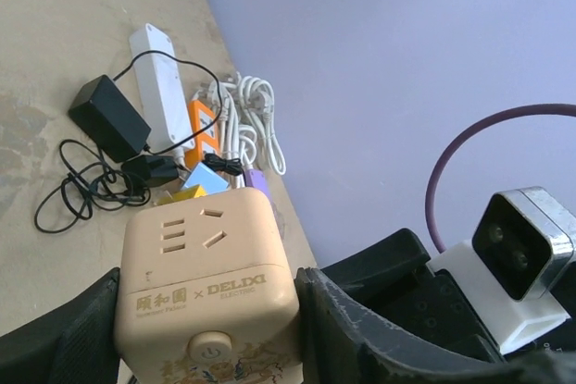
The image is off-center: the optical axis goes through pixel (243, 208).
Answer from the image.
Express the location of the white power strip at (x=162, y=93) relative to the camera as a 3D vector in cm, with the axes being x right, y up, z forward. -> [-9.4, 13.2, 46.0]
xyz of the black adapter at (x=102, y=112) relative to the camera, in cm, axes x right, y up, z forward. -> [-12.8, 8.7, 36.1]
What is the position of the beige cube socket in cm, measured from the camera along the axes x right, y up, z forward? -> [-1.0, -2.7, 11.1]
